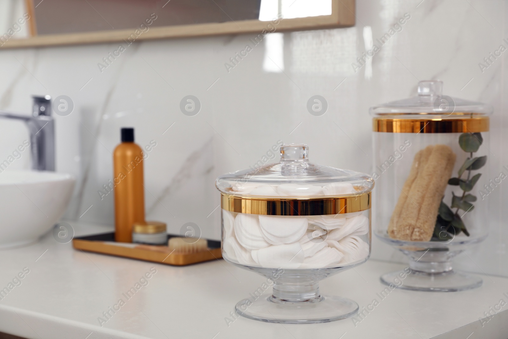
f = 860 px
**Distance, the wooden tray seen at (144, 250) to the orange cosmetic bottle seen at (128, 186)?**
0.15 m.

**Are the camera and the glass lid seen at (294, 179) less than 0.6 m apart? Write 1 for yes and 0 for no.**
0

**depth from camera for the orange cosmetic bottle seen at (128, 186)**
1.38 m.

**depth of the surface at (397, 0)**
1.20 m.

